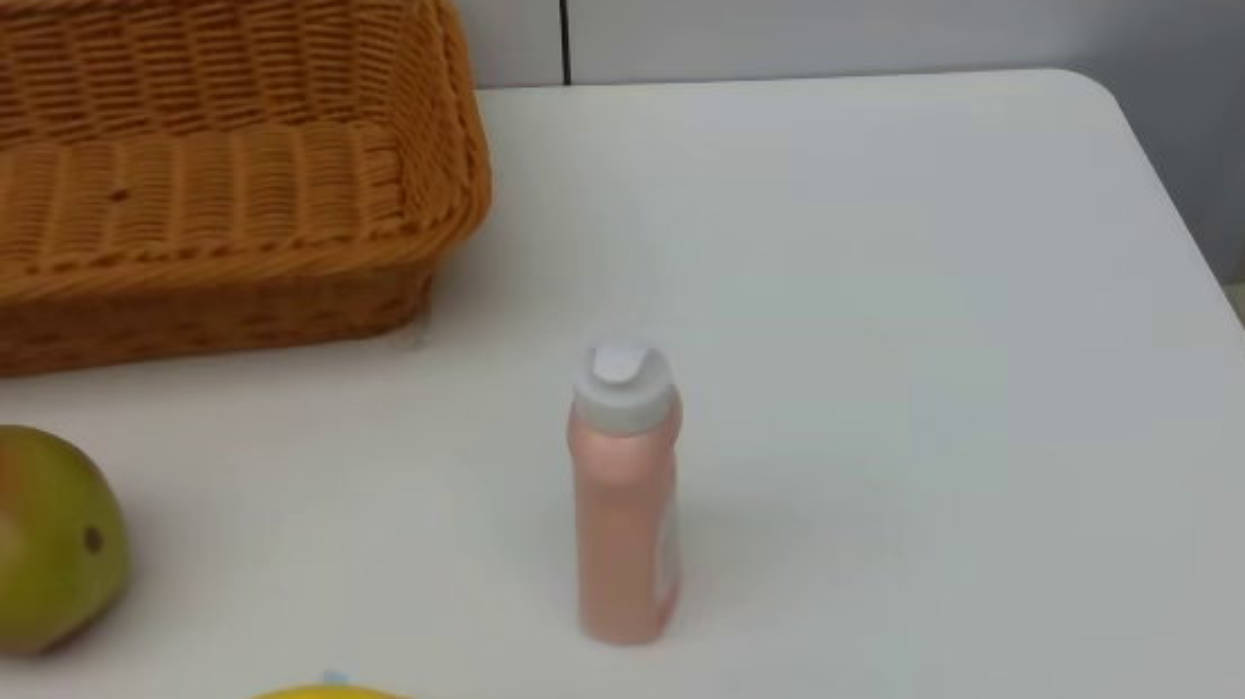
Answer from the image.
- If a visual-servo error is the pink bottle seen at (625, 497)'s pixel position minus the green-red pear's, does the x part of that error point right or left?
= right
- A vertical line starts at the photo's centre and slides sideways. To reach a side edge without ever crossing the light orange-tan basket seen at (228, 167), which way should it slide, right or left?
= right
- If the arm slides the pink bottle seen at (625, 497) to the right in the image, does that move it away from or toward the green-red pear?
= away from
